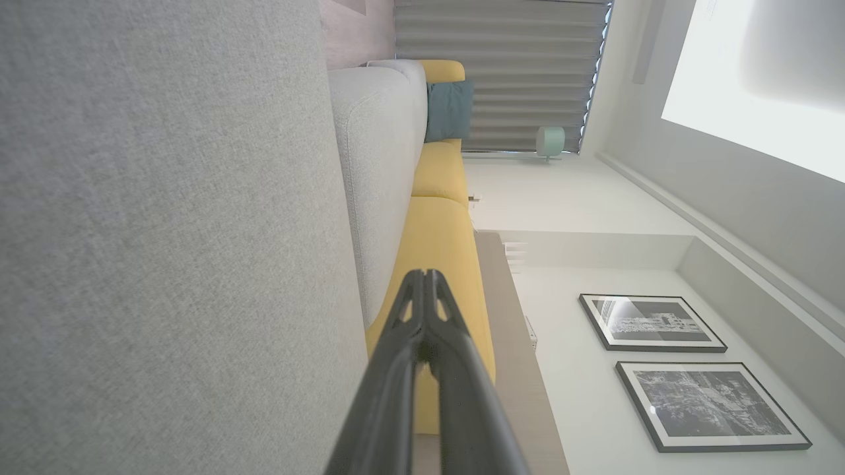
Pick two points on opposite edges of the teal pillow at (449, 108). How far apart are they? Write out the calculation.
Physical size ~ 42.2 cm
Edges: (448, 137), (450, 82)
Apparent size = sqrt((450 - 448)**2 + (137 - 82)**2) = 55 px
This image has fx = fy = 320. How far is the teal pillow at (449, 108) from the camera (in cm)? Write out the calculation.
Distance = focal length * physical size / apparent size = 320 * 42.2 / 55 = 245.5 cm
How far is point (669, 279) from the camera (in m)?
2.103
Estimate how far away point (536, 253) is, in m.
2.162
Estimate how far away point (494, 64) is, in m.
3.243
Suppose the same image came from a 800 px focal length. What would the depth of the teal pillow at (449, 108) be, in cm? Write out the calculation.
Distance = focal length * physical size / apparent size = 800 * 42.2 / 55 = 613.8 cm
